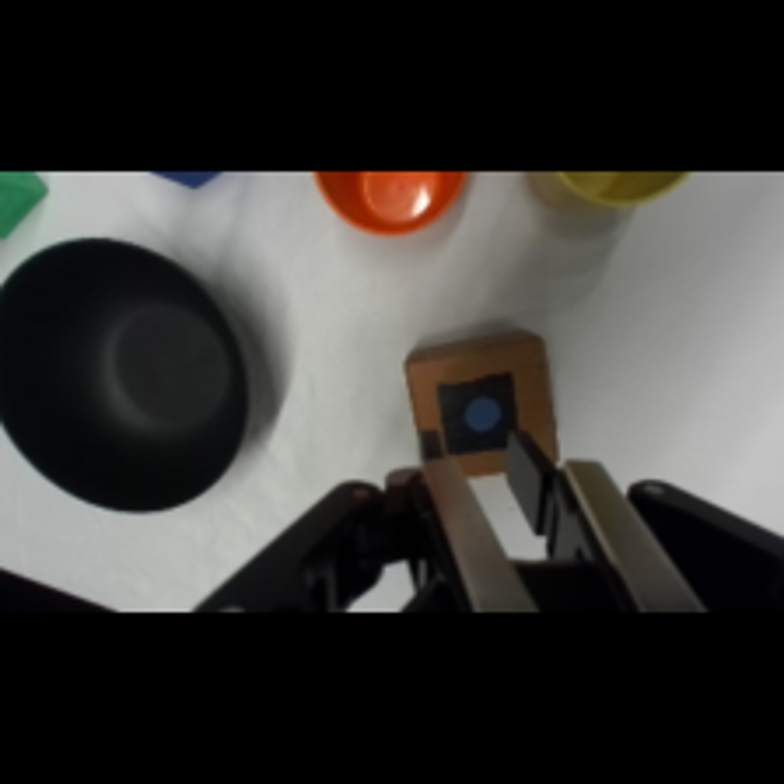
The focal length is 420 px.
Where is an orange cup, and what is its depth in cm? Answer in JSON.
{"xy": [376, 201], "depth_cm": 27.2}
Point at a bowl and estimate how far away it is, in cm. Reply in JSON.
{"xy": [124, 383], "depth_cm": 31.8}
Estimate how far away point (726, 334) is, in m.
0.277
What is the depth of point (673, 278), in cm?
27.2
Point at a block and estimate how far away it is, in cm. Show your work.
Position in the image: (467, 397)
Endpoints: (414, 420), (552, 395)
Apparent size = √((552 - 414)² + (420 - 395)²) = 140 px
Actual size ≈ 8.3 cm
Depth = focal length × actual size / apparent size = 420 × 8.3 / 140 = 24.9 cm
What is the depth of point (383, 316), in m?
0.293
